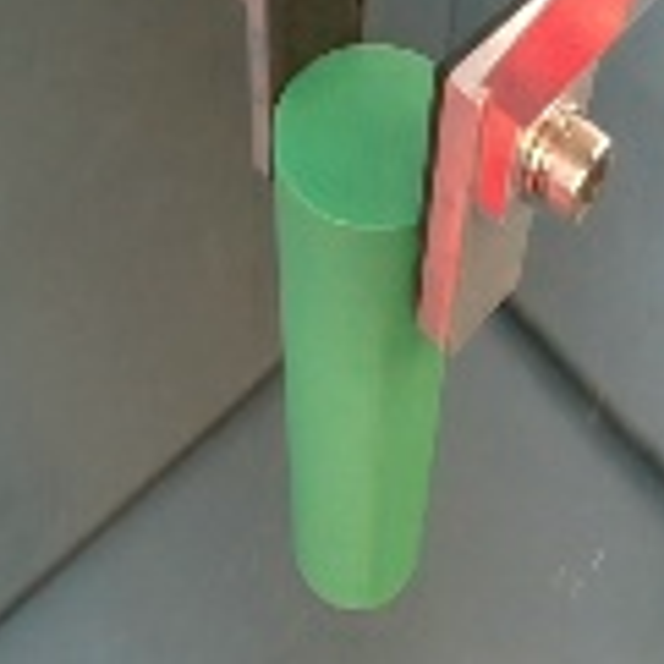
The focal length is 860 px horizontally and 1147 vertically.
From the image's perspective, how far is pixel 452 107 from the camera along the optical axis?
4.59 inches

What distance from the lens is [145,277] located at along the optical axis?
0.322m

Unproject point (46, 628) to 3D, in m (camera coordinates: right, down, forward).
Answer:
(-0.103, 0.081, 0.306)

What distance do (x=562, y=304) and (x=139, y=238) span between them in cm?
17.9

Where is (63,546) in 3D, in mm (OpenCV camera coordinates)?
(-98, 59, 311)

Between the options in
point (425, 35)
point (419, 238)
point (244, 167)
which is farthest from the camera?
point (425, 35)

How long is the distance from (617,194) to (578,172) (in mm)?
266

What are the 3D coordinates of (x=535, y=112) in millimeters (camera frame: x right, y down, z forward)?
(26, -21, 113)

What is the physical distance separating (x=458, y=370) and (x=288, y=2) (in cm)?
24.5

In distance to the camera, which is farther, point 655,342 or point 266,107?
point 655,342

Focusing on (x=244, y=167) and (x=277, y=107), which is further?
(x=244, y=167)

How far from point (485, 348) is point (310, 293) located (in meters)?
0.244

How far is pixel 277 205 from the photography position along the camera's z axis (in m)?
0.146

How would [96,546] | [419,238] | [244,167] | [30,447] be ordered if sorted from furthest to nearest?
[244,167], [96,546], [30,447], [419,238]

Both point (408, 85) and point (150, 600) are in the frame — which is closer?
point (408, 85)

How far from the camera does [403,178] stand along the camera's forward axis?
0.141 metres

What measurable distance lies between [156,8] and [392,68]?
19.1 centimetres

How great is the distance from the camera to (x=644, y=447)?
0.355m

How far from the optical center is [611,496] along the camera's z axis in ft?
1.151

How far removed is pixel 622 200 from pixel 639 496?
0.093 m

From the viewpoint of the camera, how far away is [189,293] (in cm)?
33.3

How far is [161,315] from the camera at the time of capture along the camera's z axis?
0.327 meters

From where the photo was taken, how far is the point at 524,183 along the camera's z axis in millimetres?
118
